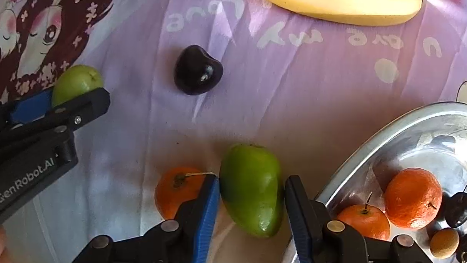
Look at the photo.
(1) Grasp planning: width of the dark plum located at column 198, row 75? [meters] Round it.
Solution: 0.03 meters
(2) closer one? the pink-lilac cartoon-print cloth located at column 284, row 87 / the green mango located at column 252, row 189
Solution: the green mango
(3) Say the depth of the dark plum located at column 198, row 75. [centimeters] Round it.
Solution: 13 centimeters
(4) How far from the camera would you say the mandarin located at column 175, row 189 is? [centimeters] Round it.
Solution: 12 centimeters
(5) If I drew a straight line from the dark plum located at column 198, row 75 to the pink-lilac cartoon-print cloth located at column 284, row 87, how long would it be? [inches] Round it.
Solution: 2 inches
